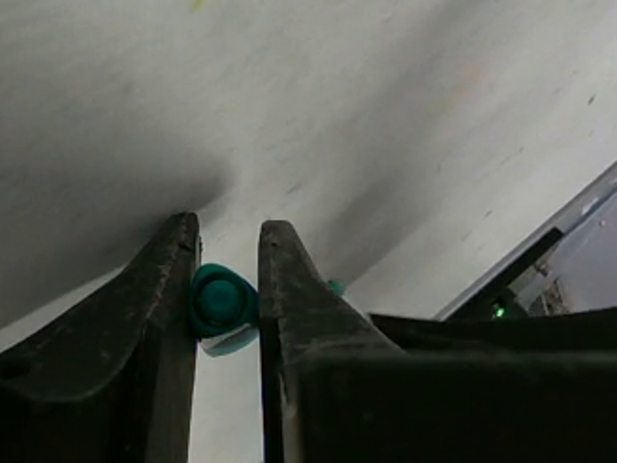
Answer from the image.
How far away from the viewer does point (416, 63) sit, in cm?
about 17.9 centimeters
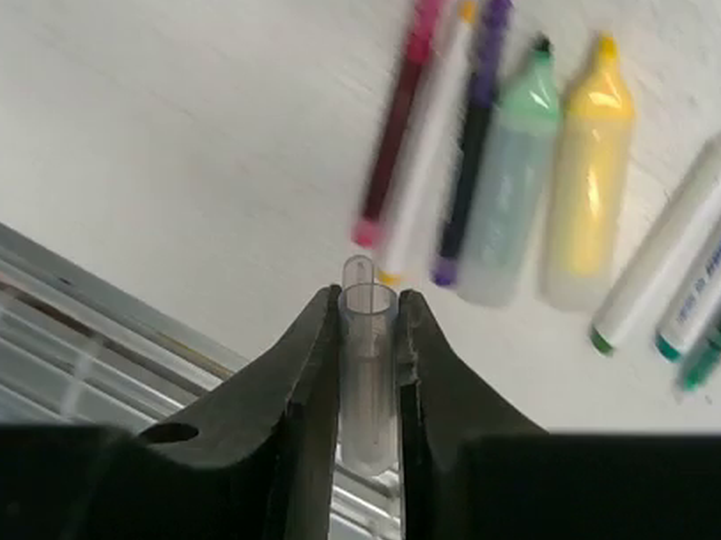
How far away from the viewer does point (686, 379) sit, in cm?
about 28.4 centimeters
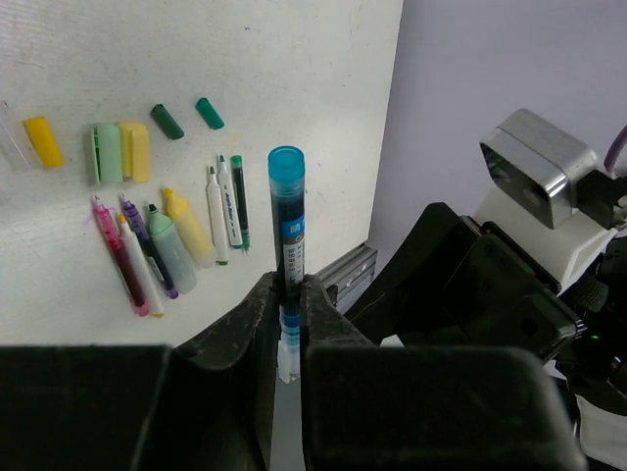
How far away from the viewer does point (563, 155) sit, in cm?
about 15.0 centimeters
